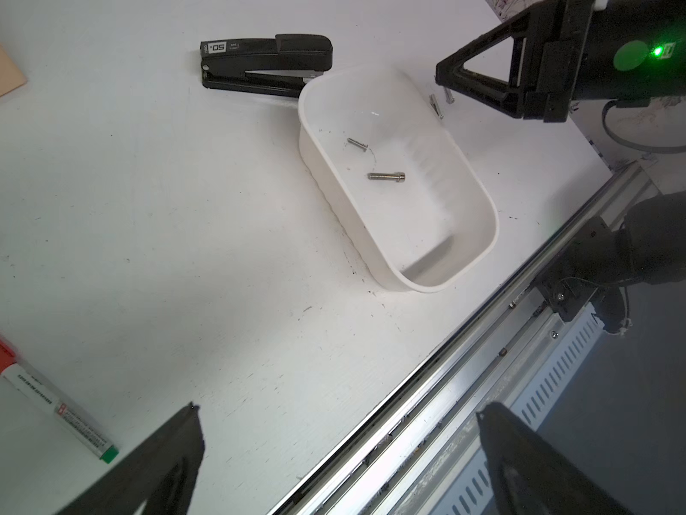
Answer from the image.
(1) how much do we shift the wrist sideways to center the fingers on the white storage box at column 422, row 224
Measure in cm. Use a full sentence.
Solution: Lining my fingers up with the white storage box at column 422, row 224 takes a sideways move of 9.9cm right.
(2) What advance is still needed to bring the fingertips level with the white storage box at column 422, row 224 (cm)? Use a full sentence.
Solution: The approach depth from the fingertips to the white storage box at column 422, row 224 is about 28.5cm.
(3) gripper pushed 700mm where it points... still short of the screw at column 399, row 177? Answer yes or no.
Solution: no
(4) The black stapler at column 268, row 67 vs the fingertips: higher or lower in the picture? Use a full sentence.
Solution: The black stapler at column 268, row 67 is higher in the picture.
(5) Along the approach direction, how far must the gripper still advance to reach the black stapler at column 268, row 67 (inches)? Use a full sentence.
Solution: Along the gripper's pointing direction, the black stapler at column 268, row 67 lies ahead of the fingertips by 12.7in.
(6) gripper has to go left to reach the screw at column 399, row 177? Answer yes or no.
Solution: no
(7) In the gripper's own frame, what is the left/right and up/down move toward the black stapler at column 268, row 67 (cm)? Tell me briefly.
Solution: The gripper should go 8.8cm left and 11.8cm up.
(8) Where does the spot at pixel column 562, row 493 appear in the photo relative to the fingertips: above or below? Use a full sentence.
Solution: The spot at pixel column 562, row 493 appears below the fingertips in the photo.
